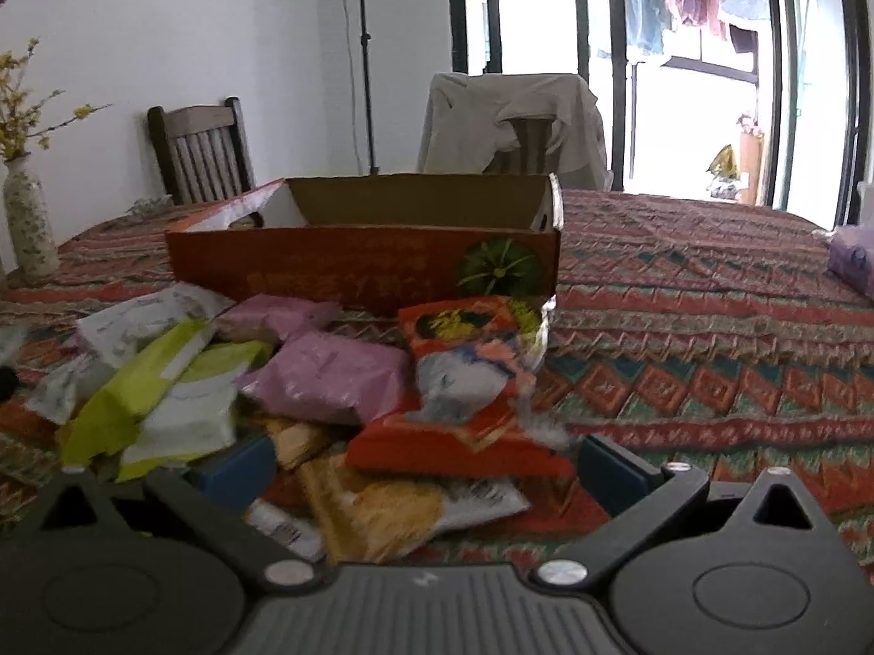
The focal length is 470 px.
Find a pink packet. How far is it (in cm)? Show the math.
Pixel: (324, 376)
Endpoints: (264, 366), (403, 394)
Apparent size = √((403 - 264)² + (394 - 366)²) = 142 px
Real size ≈ 7.3 cm
Distance = focal length · real size / apparent size = 470 · 7.3 / 142 = 24.2 cm
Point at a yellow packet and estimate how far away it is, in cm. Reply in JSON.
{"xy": [105, 424], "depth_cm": 16.6}
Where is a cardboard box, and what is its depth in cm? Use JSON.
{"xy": [380, 244], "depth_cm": 31.6}
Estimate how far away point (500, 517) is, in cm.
17.8
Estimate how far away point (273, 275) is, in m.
0.35
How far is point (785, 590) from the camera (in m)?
0.04
